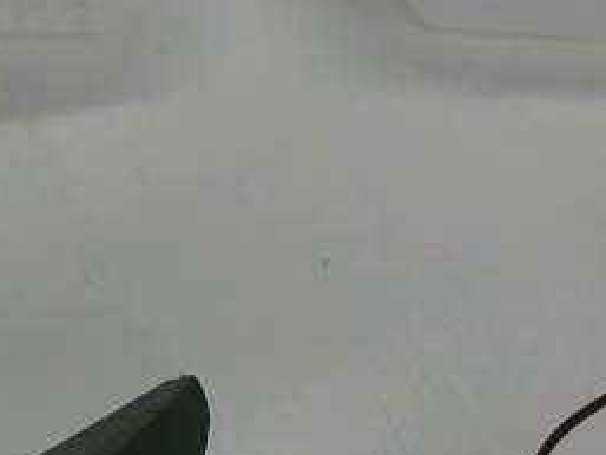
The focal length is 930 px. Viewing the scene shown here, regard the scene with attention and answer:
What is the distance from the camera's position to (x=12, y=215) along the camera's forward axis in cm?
30.9

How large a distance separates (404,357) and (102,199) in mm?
122

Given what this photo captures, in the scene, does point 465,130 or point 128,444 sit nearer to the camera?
point 128,444

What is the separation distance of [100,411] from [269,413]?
2.20 inches

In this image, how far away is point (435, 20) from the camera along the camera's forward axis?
42.2 centimetres

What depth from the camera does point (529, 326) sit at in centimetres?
38.2

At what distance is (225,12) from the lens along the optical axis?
0.386 metres

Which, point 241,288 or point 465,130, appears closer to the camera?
point 241,288

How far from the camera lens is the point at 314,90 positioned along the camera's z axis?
0.389m

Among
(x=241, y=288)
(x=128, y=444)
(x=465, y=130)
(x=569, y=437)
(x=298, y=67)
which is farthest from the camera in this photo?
(x=465, y=130)

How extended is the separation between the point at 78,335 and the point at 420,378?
0.125 meters

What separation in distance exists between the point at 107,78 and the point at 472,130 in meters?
0.163

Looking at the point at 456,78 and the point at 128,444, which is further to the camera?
the point at 456,78

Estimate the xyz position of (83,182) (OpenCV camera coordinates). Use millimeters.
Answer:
(-72, -14, 325)

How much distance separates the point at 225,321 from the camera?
324mm

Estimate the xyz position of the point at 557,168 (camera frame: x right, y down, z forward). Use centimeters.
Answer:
(12.2, -2.8, 43.4)

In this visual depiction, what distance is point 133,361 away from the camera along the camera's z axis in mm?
303

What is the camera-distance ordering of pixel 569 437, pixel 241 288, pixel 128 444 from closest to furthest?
pixel 128 444 → pixel 241 288 → pixel 569 437

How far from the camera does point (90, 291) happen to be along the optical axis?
1.012ft

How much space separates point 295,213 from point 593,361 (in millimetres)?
146

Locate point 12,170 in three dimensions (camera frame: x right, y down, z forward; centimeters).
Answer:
(-9.3, -1.8, 31.6)

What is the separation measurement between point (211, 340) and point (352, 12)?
0.174 meters

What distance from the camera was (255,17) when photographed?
39.2 cm
